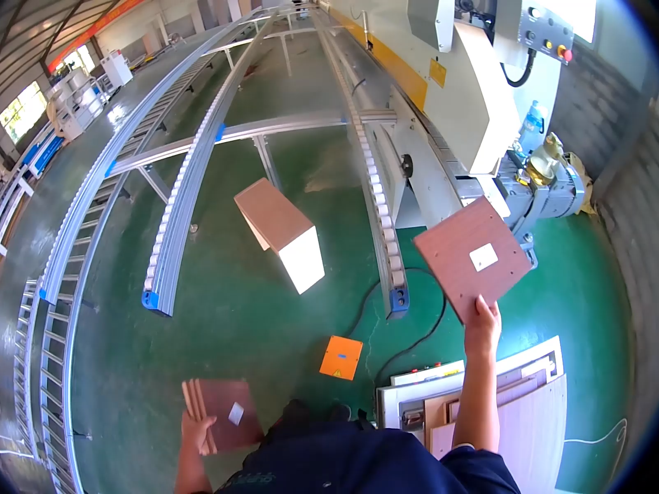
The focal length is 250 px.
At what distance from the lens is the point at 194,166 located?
87.4cm

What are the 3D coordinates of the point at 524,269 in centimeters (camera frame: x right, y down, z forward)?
(44.0, 5.4, 43.9)

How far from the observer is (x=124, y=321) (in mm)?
1479

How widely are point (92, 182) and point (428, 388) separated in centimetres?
197.1

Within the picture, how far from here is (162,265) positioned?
64.1 cm

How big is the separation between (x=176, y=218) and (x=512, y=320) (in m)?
2.091

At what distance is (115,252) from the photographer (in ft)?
5.967

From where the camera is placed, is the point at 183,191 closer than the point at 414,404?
No

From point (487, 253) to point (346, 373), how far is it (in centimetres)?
104.4

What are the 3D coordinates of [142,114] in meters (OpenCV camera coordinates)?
(-1.453, -1.042, 1.372)

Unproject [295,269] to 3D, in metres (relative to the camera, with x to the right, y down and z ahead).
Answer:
(-0.163, 0.110, 1.212)

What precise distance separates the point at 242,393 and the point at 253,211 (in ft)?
2.779

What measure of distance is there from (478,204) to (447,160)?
323 millimetres

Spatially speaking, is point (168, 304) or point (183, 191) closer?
point (168, 304)

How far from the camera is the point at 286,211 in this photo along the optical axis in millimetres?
1174

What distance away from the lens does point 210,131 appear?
40.37 inches

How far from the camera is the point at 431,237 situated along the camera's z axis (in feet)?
1.619

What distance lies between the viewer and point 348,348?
130.6 cm

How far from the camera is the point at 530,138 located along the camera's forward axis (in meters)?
0.672

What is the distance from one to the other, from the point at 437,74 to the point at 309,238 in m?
0.854
